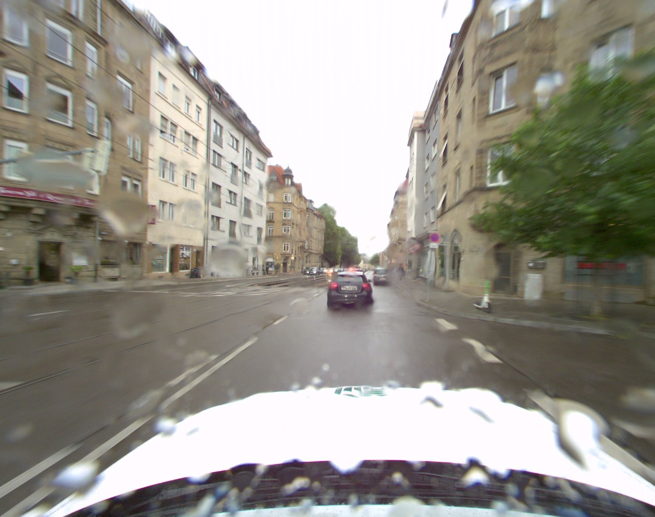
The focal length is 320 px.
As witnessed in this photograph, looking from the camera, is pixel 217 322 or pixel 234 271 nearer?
pixel 217 322

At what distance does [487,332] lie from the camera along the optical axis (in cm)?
718

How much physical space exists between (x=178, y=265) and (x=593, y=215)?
103 feet

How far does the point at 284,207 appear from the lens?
6778 cm

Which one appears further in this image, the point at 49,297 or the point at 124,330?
the point at 49,297

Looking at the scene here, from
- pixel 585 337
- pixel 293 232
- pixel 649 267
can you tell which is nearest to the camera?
pixel 585 337

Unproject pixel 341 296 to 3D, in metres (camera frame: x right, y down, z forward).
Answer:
(0.57, 1.40, 11.71)

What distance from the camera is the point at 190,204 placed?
32672 millimetres

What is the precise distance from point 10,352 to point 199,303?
7.65m

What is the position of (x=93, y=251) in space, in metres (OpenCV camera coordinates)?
(-15.02, -0.41, 22.10)

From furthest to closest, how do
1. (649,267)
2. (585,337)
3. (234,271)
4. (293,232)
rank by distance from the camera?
(293,232)
(234,271)
(649,267)
(585,337)

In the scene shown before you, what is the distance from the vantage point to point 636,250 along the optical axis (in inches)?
286

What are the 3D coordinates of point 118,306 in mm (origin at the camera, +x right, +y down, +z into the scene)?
(-7647, 1759, 12481)

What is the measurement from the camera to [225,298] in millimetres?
15588

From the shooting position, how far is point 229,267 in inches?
1603

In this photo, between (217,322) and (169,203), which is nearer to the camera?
(217,322)

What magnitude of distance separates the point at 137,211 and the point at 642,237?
28940mm

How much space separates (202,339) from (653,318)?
11934 millimetres

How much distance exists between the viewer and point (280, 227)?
224 ft

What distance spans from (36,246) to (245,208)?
2783cm

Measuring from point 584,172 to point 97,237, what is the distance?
25.9 metres

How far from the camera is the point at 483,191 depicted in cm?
1462

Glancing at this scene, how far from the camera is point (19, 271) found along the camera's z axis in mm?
18794
